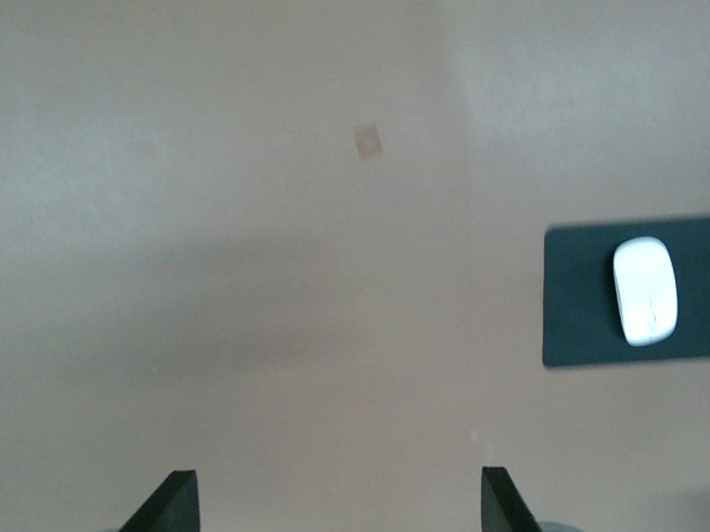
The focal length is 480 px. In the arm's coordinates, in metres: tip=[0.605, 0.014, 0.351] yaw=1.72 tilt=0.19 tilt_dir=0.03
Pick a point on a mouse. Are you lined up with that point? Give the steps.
Mouse: at (645, 278)
Going straight down, the gripper lands at: (369, 262)
Gap right in the image: about 0.285 m
Gap up in the image: about -0.017 m
Image right, in the arm's axes = (cos(yaw), sin(yaw)) = (cos(1.72), sin(1.72)) = (-0.149, 0.989)
Image up, in the arm's axes = (-sin(yaw), cos(yaw)) = (-0.989, -0.149)
Move = gap right * image right + gap up * image up = 0.285 * (-0.149, 0.989) + (-0.017) * (-0.989, -0.149) = (-0.026, 0.284) m
Target = tip + move = (0.605, 0.014) + (-0.026, 0.284) = (0.579, 0.298) m
Length of the move = sqrt((-0.026)^2 + 0.284^2) = 0.285 m
Lined up (within 0.02 m)? 0.285 >= 0.02, so no
